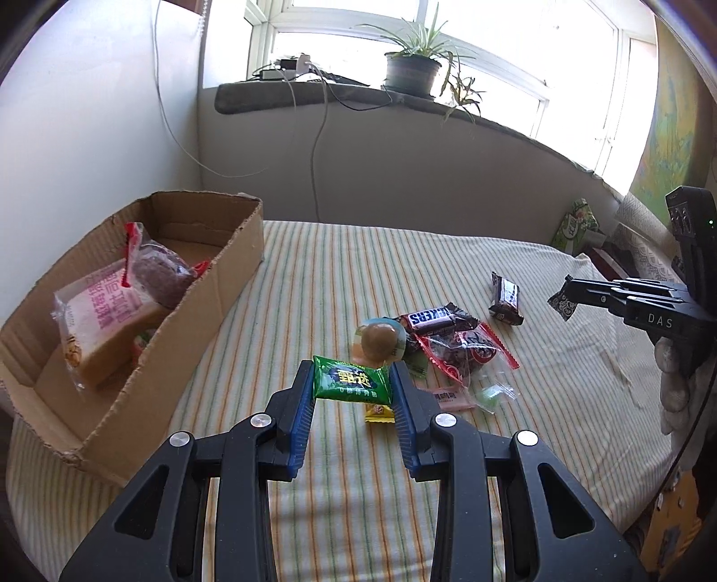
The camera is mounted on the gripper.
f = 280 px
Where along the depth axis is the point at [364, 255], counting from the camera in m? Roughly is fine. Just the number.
0.30

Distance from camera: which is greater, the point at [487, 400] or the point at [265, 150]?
point at [265, 150]

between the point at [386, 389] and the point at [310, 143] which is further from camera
point at [310, 143]

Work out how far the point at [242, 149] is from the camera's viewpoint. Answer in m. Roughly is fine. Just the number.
0.54

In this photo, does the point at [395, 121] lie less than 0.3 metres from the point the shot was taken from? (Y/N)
N

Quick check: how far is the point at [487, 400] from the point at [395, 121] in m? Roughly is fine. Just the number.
0.61

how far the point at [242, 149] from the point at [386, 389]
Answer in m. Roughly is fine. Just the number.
0.64

